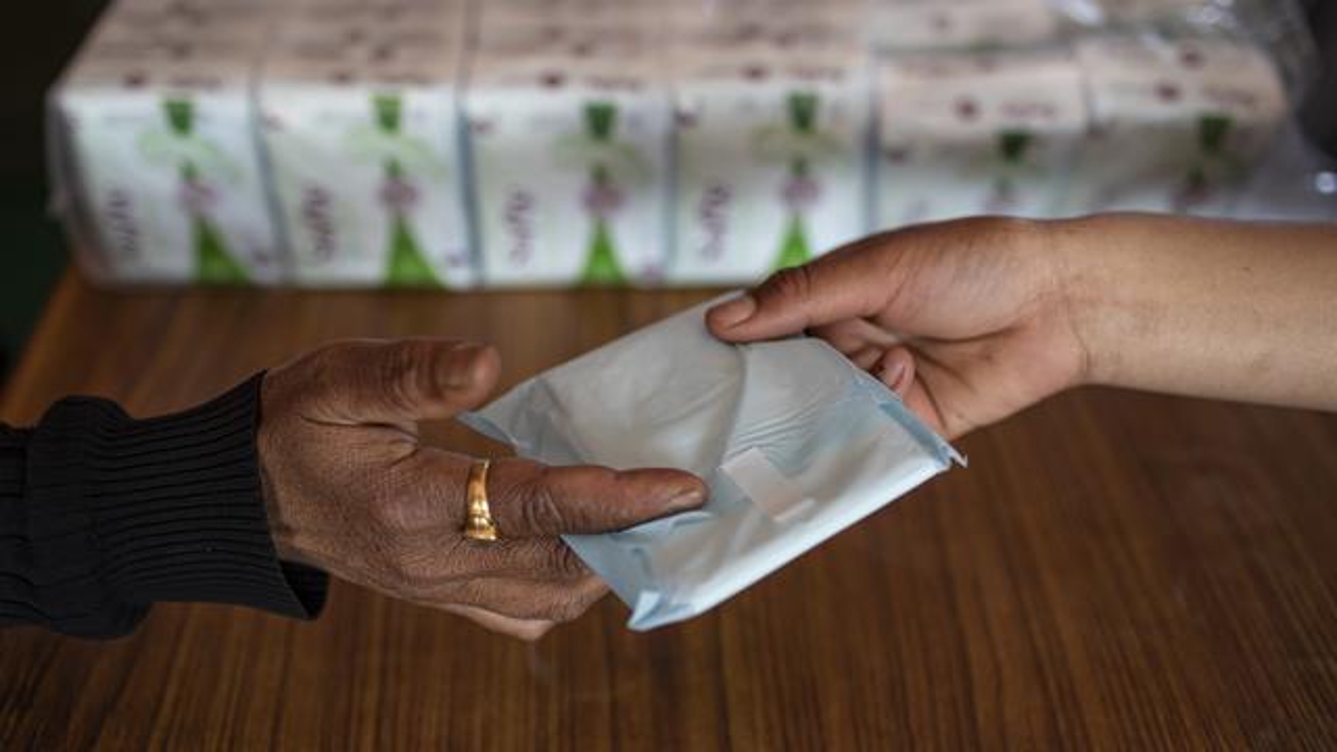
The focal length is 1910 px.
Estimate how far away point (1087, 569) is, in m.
0.634
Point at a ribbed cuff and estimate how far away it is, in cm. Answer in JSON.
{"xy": [159, 512], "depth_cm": 55.7}
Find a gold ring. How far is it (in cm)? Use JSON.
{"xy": [479, 504], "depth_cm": 53.6}
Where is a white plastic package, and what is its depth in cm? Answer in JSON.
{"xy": [723, 435], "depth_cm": 54.2}
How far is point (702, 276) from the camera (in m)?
0.766
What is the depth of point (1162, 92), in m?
0.728
